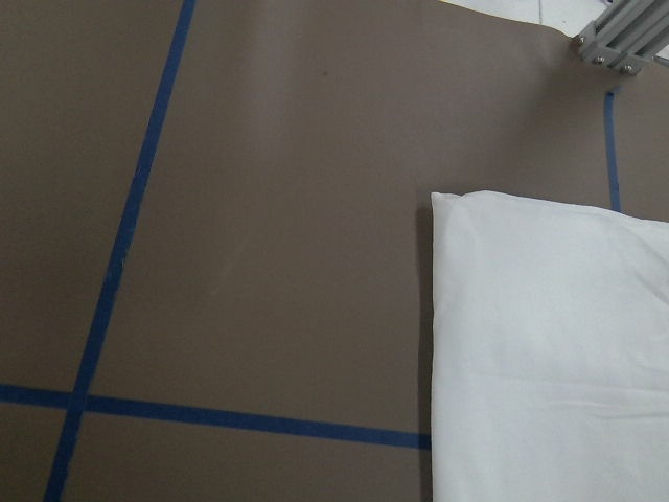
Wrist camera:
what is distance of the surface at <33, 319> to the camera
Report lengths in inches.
Its depth is about 11.9 inches.
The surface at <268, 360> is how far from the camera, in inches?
12.8 inches.
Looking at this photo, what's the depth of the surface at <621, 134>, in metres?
It's about 0.460 metres away.
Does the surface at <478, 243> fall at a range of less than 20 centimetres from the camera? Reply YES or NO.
NO
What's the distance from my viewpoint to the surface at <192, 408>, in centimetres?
I'd say 30.6 centimetres.
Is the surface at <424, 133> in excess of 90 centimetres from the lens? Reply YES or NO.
NO
